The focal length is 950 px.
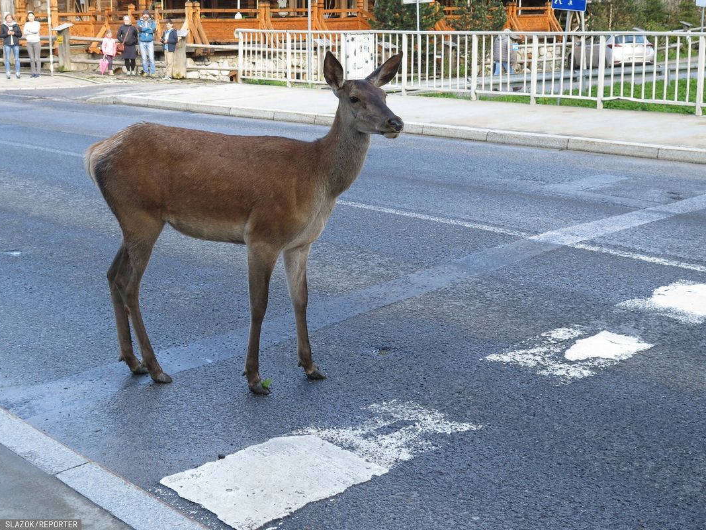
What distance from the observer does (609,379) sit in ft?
18.1

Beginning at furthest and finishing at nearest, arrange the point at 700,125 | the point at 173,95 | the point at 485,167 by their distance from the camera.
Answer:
1. the point at 173,95
2. the point at 700,125
3. the point at 485,167

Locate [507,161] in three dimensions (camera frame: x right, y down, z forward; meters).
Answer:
(2.21, -1.48, 13.61)

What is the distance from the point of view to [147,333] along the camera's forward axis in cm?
640

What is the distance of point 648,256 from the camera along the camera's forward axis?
8.13 meters

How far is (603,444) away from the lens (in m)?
4.69

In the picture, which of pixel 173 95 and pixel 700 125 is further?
pixel 173 95

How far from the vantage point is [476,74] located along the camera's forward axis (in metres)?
20.8

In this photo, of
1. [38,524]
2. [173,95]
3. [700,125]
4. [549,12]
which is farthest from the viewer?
[549,12]

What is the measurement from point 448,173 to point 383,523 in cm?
892

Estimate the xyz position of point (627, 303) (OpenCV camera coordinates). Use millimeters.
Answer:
(1990, 281, 6898)

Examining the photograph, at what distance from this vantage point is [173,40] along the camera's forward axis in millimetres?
30076

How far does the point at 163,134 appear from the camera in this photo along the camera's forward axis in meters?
5.45

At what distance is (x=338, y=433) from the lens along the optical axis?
483 cm

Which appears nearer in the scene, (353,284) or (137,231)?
(137,231)

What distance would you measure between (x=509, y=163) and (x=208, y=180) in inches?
341

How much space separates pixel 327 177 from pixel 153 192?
98 centimetres

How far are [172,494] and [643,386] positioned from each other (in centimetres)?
275

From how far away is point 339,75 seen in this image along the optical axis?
5328 millimetres

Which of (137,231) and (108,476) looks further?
(137,231)

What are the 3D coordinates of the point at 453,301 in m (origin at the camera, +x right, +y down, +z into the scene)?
(0.74, 0.27, 6.99)

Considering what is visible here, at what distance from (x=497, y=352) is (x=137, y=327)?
2.21m

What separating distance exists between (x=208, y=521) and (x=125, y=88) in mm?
24040
